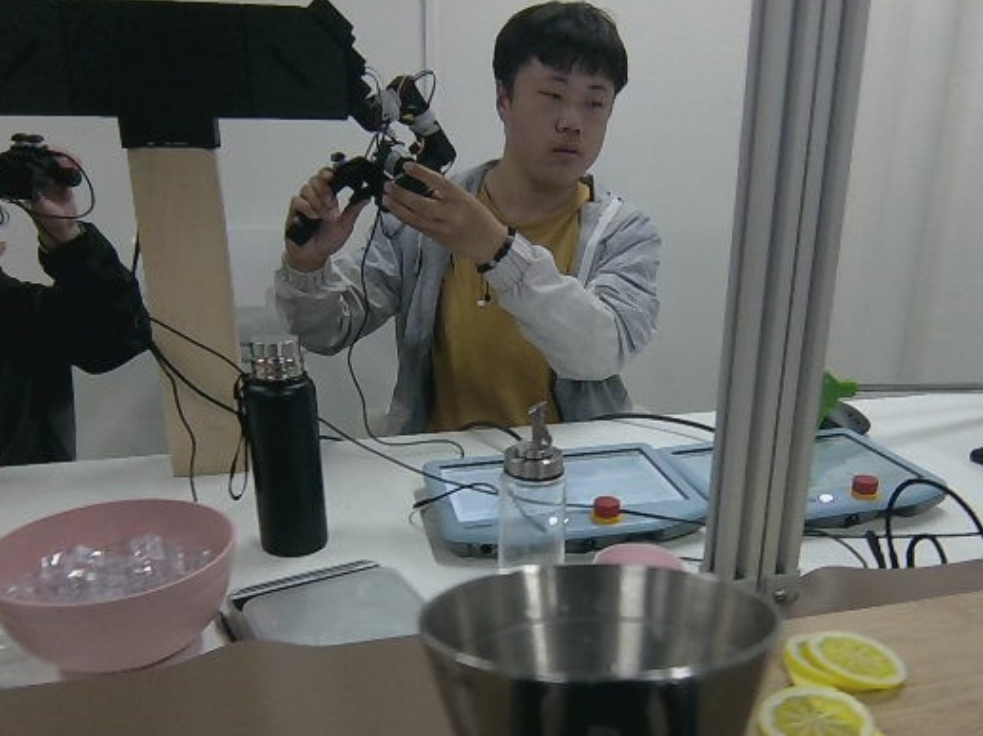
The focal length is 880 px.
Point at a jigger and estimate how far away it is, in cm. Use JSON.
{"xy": [596, 685], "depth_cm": 17.0}
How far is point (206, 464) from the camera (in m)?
1.111
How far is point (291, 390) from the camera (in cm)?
86.0
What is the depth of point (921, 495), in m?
1.016
